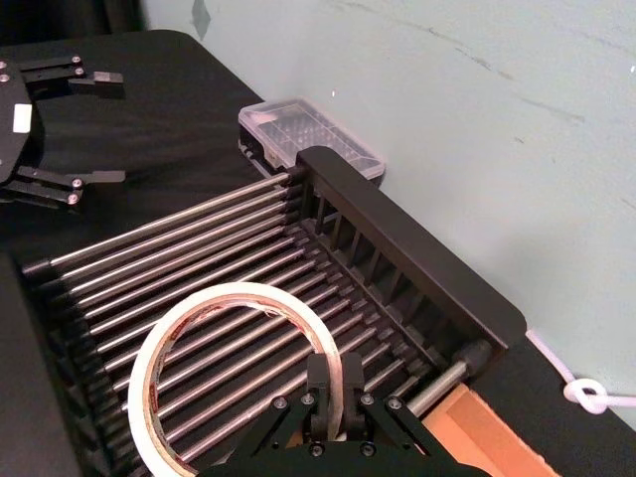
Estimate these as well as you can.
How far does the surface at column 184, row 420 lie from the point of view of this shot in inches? Approximately 10.0 in.
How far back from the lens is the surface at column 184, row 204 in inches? Roughly 15.7 in from the viewpoint.
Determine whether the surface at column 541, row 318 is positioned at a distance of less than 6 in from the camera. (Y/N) N.
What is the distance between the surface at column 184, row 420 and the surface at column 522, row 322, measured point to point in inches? Best guess: 8.7 in.
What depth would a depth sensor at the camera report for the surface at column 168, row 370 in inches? It's 10.8 in away.
